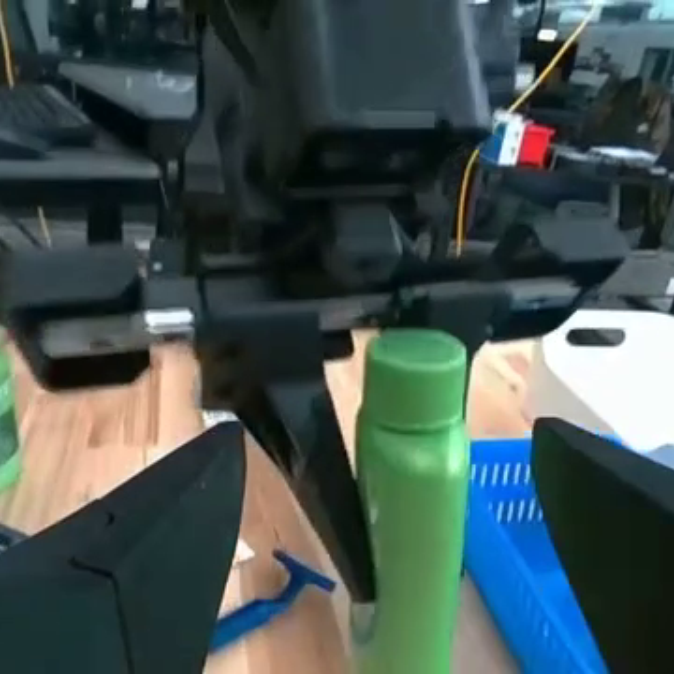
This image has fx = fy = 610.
Q1. Depth to the green bottle at (410, 431), please. [cm] A rough figure will do.
A1. 13cm

Q2. Quick sanity check: is the cap at (414, 375) closer than 1cm to the end effector tips? Reply YES or NO.
A2. NO

